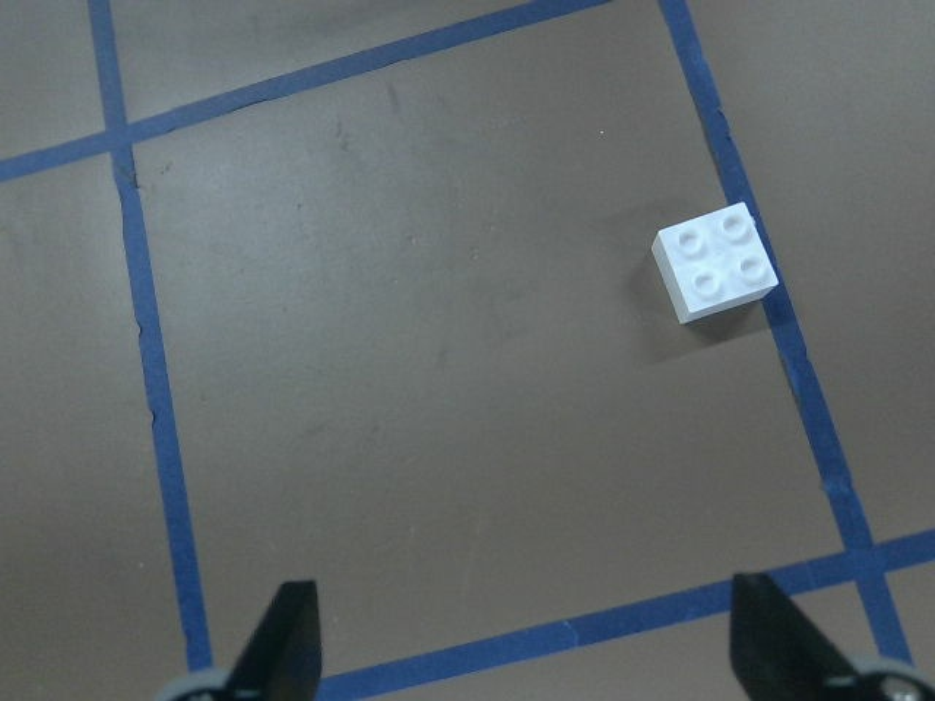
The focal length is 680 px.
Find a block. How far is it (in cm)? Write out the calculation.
Position in the image: (712, 259)
Edges: (698, 216), (729, 308)
Apparent span = √((729 − 698)² + (308 − 216)²) = 97 px
Actual span ≈ 3.4 cm
Distance from the camera = focal length × actual span ÷ apparent span = 680 × 3.4 ÷ 97 = 23.8 cm
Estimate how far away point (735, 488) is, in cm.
24.2
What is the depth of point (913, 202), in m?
0.25
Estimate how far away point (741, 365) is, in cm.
24.8
